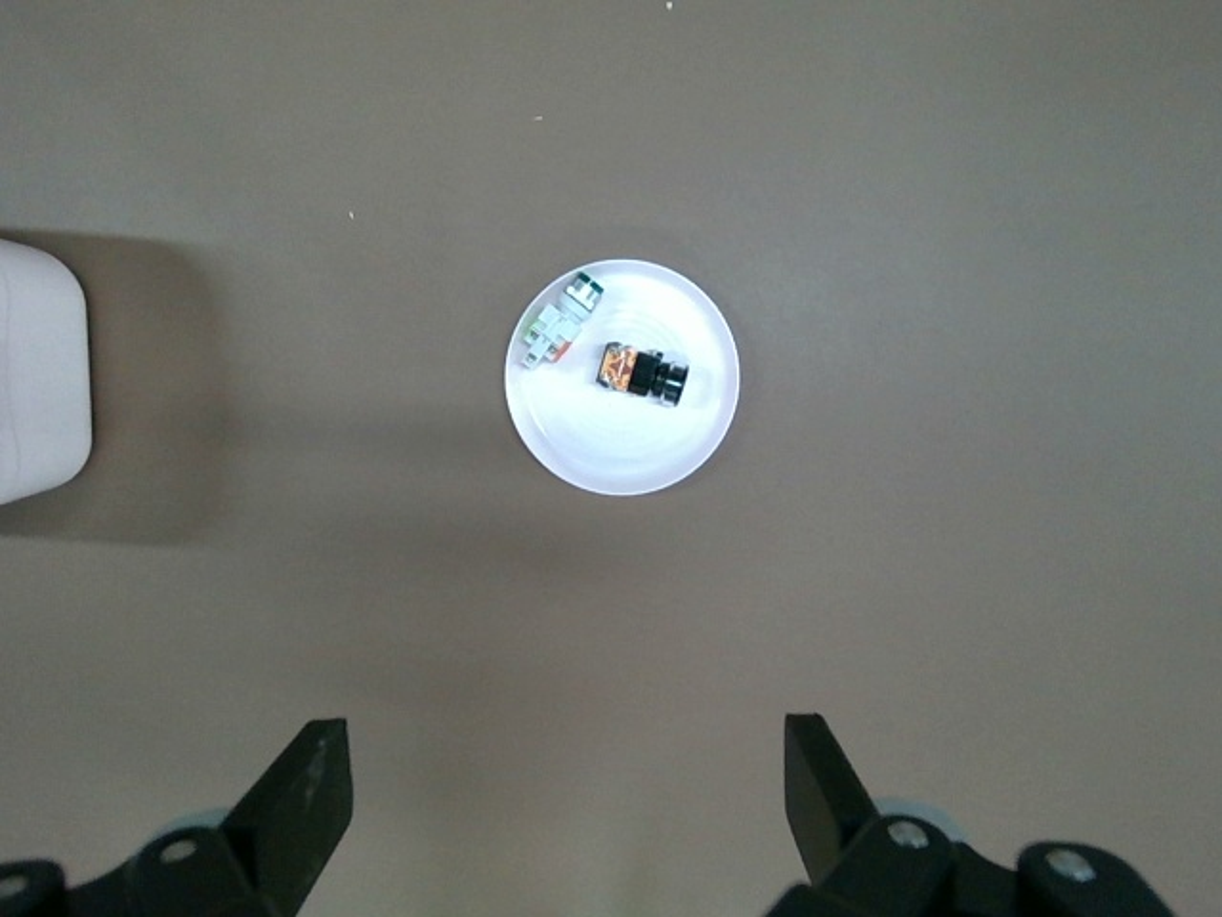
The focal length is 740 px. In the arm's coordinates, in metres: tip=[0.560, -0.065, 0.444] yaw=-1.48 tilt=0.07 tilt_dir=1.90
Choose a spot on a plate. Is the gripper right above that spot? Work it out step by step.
Plate: at (617, 444)
Where the gripper would land: (633, 462)
Gap right in the image ≈ -0.013 m
Gap up in the image ≈ 0.015 m
Image right, in the arm's axes = (cos(yaw), sin(yaw)) = (cos(-1.48), sin(-1.48)) = (0.091, -0.996)
Image up, in the arm's axes = (-sin(yaw), cos(yaw)) = (0.996, 0.091)
Move = gap right × image right + gap up × image up = -0.013 × (0.091, -0.996) + 0.015 × (0.996, 0.091) = (0.014, 0.014) m
New position = tip + move = (0.560, -0.065) + (0.014, 0.014) = (0.574, -0.051) m
Distance to move = √(0.014² + 0.014²) = 0.01980 m
Lined up (within 0.02 m)? 0.01980 < 0.02, so yes
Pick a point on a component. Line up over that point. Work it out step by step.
Component: at (548, 335)
Where the gripper would land: (633, 462)
Gap right in the image ≈ -0.062 m
Gap up in the image ≈ 0.102 m
Image right, in the arm's axes = (cos(yaw), sin(yaw)) = (cos(-1.48), sin(-1.48)) = (0.091, -0.996)
Image up, in the arm's axes = (-sin(yaw), cos(yaw)) = (0.996, 0.091)
Move = gap right × image right + gap up × image up = -0.062 × (0.091, -0.996) + 0.102 × (0.996, 0.091) = (0.096, 0.071) m
New position = tip + move = (0.560, -0.065) + (0.096, 0.071) = (0.656, 0.006) m
Distance to move = √(0.096² + 0.071²) = 0.119 m
Lined up already (within 0.02 m)? 0.119 ≥ 0.02, so no
